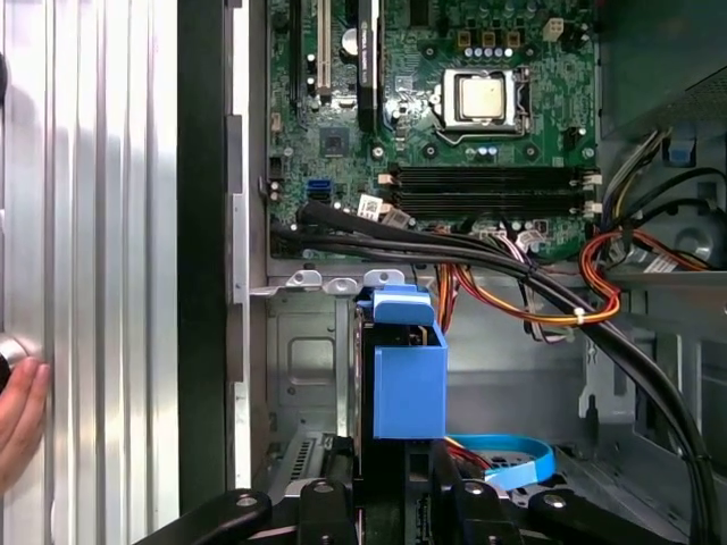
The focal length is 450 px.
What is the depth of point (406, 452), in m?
0.127
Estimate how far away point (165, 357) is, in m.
0.346
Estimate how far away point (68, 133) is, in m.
0.346
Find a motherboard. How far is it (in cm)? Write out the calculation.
Position in the image: (440, 116)
Edges: (269, 130), (594, 130)
Apparent size = 594 - 269 = 325 px
Physical size ~ 24.2 cm
Depth = focal length * physical size / apparent size = 450 * 24.2 / 325 = 33.5 cm
